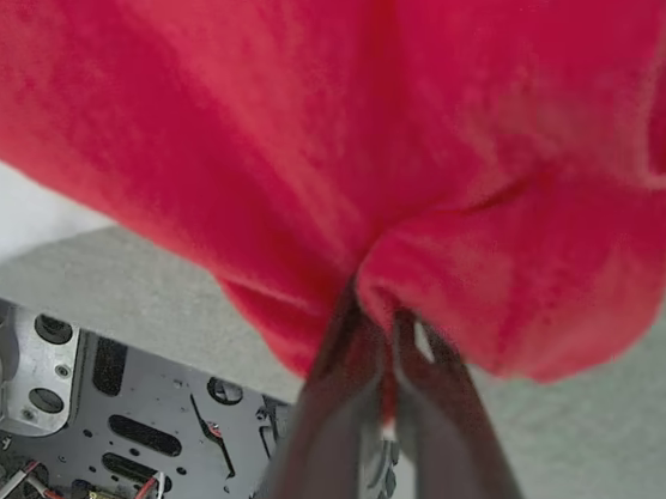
- 3D dist the surface at column 425, row 59 to the surface at column 346, row 77: 1.2 centimetres
- measured depth of the surface at column 665, row 333: 10.2 centimetres
- distance camera to the surface at column 538, row 405: 11.8 centimetres
